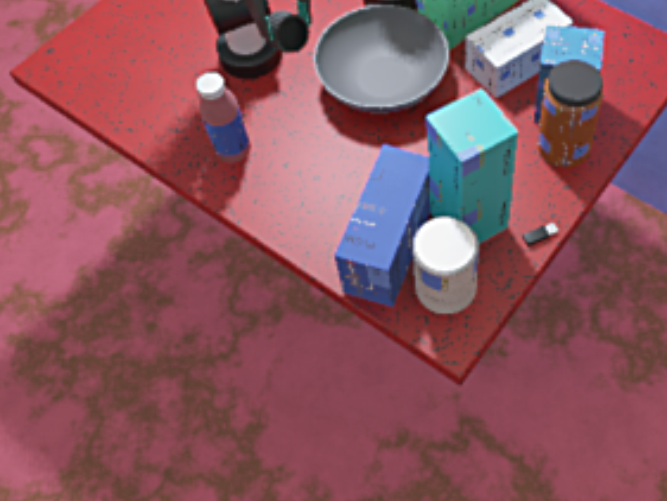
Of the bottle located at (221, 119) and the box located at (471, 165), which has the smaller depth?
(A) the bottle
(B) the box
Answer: B
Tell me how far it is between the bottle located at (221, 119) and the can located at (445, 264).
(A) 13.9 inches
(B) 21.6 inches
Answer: A
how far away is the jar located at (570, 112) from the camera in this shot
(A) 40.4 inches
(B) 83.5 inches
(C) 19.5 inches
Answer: A
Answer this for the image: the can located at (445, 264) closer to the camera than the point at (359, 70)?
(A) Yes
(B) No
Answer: A
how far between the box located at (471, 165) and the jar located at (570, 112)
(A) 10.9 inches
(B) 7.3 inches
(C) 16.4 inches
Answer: B
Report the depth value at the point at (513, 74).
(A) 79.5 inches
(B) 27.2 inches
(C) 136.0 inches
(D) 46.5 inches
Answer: D
